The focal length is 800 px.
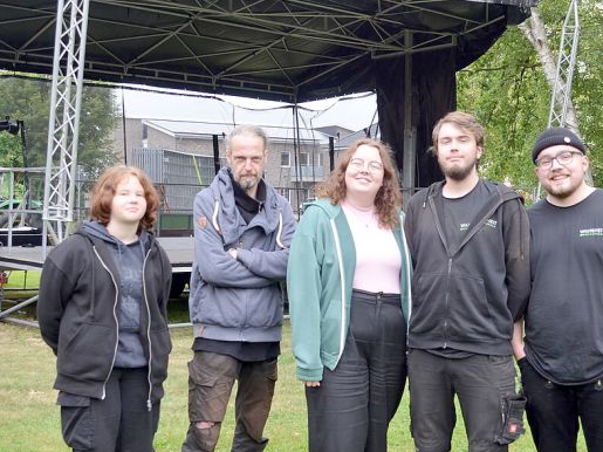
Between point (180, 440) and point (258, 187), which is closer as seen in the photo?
point (258, 187)

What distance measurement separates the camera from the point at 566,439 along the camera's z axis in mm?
2823

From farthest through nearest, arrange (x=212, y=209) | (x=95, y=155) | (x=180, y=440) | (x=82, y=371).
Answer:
(x=95, y=155)
(x=180, y=440)
(x=212, y=209)
(x=82, y=371)

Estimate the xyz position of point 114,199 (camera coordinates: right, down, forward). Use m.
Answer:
(-0.65, -0.09, 2.82)

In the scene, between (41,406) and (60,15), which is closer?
(41,406)

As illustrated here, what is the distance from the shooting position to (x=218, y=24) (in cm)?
1090

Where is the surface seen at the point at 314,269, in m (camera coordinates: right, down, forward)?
(0.05, 0.15, 2.76)

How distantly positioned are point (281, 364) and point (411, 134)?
597cm

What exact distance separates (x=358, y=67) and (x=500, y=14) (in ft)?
10.4

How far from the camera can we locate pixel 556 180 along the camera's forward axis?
278 centimetres

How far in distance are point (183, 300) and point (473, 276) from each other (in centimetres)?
785

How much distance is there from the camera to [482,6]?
945 cm

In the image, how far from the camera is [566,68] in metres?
13.7

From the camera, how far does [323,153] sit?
13.1 m

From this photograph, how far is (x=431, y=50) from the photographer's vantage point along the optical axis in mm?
11138

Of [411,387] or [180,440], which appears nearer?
[411,387]

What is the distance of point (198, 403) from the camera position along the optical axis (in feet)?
10.1

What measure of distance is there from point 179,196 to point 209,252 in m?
8.71

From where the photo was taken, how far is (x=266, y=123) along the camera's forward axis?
1324cm

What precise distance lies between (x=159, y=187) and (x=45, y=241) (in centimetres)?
425

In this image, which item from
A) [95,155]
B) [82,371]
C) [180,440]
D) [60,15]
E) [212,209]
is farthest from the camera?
[95,155]

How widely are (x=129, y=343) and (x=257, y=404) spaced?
668 mm

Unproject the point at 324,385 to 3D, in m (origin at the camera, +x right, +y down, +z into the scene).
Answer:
(0.08, 0.55, 2.79)
